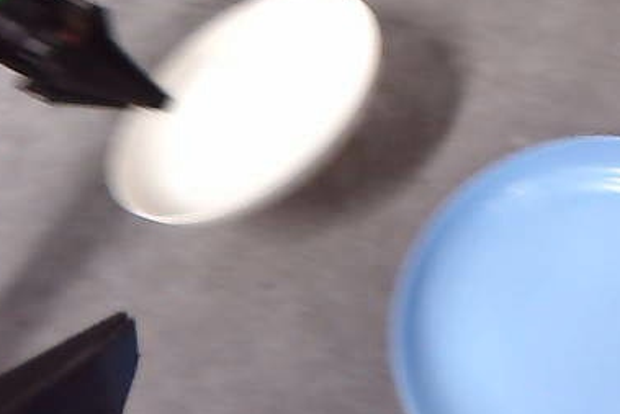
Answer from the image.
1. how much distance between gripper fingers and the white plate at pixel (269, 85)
414 millimeters
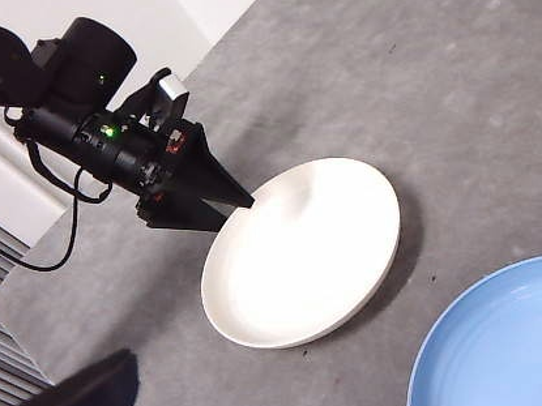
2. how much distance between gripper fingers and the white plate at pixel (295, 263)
418 millimeters
